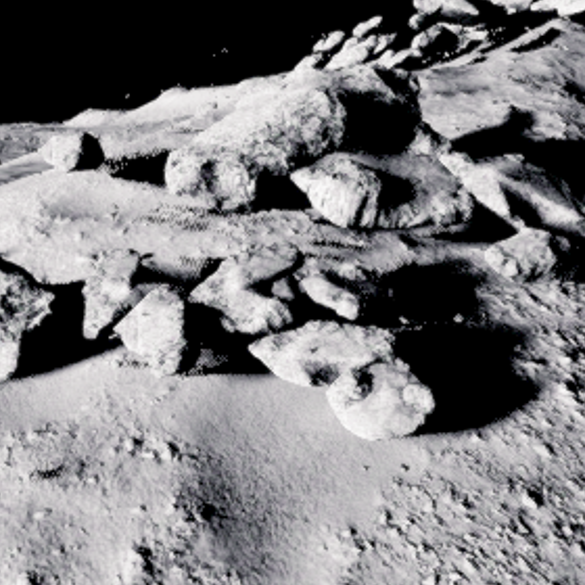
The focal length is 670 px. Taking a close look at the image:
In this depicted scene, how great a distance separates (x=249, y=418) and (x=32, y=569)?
118cm

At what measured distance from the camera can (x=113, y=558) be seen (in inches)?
108

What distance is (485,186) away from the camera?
15.7 feet

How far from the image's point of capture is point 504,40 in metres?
13.0

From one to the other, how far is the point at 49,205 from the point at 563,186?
13.4 feet

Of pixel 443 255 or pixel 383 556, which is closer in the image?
pixel 383 556

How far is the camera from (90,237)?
544cm

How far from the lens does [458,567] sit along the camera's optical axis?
2.50 meters

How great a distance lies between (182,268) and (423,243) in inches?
69.2

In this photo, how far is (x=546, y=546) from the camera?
256 cm

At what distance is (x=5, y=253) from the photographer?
536 cm

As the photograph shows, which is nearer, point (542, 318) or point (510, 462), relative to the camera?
point (510, 462)

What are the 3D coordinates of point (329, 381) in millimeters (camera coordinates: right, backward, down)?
(187, -3303, 449)

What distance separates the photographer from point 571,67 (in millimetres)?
8770

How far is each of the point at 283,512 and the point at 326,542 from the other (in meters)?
0.26

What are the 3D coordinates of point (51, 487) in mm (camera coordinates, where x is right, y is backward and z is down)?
(-1095, -3167, 917)

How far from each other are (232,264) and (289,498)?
1525 millimetres

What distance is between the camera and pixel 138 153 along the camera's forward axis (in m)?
6.96

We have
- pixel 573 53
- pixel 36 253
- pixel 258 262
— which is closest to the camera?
pixel 258 262

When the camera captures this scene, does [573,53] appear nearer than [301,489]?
No

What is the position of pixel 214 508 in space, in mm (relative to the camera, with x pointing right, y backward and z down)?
(-342, -2898, 955)

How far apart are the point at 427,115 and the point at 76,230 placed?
450 centimetres

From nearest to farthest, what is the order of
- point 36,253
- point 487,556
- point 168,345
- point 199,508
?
point 487,556 < point 199,508 < point 168,345 < point 36,253
